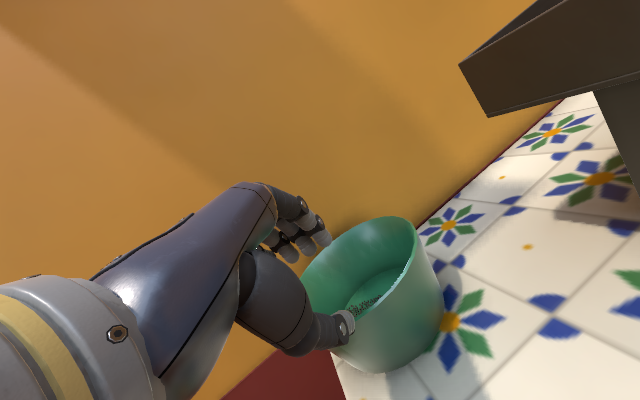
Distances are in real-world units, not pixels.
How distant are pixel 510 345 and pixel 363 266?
18.9cm

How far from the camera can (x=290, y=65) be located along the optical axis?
0.339 metres

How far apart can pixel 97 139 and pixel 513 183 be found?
54.5 cm

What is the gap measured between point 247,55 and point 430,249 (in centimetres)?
36.1

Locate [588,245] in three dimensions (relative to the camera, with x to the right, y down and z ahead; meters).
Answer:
(0.230, 0.039, 0.209)

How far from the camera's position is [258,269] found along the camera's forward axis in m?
0.094

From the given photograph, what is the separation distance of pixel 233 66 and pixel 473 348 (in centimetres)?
40.5

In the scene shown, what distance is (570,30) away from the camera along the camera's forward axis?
12.4 cm

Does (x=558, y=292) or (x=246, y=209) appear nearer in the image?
(x=246, y=209)

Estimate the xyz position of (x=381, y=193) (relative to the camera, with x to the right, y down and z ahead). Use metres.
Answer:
(0.097, -0.010, 0.385)

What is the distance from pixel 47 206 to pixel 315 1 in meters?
0.434

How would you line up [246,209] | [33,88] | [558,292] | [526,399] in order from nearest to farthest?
[246,209] < [526,399] < [558,292] < [33,88]

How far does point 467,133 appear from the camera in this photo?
0.406m

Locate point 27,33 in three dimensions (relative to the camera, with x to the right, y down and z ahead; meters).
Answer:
(-0.333, -0.190, 0.278)

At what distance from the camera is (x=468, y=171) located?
16.27 inches

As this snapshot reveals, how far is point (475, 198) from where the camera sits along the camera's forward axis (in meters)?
0.362

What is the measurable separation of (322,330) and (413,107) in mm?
364

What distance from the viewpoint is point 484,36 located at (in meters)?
0.394

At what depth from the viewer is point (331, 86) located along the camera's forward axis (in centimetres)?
35.3

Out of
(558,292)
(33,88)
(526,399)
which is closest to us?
(526,399)

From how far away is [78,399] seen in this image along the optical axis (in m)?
0.044

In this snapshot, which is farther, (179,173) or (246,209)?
(179,173)

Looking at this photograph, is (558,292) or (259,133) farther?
(259,133)
